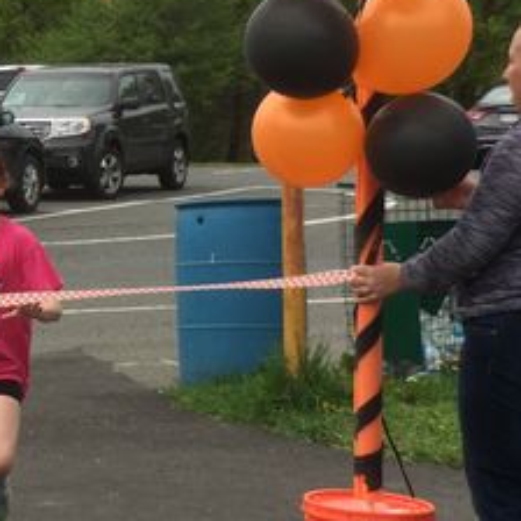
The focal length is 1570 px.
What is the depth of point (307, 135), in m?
4.441
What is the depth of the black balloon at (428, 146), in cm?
429.3
